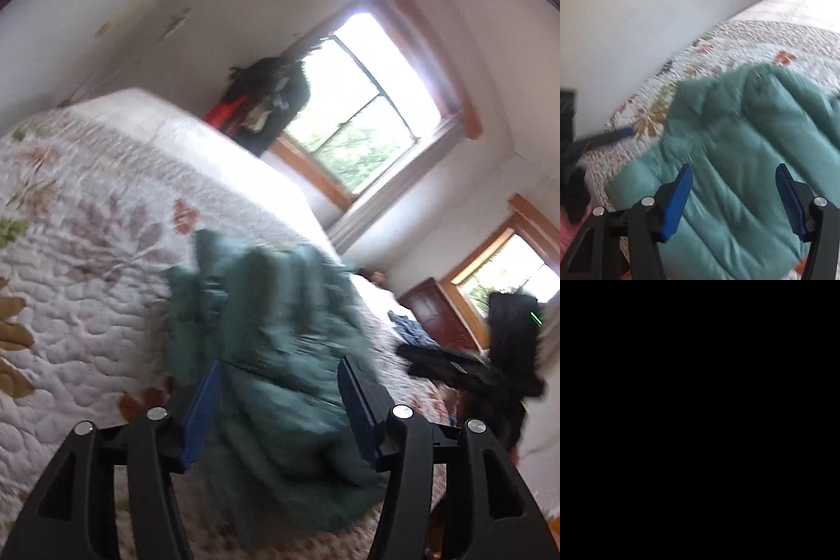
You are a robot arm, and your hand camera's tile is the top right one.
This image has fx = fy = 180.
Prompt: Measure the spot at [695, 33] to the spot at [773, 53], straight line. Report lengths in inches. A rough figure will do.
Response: 35

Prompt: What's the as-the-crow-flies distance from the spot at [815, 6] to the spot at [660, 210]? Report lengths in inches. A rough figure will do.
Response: 36

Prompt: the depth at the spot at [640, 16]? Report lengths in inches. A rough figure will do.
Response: 32

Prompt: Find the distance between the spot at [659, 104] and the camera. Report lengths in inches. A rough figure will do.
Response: 20

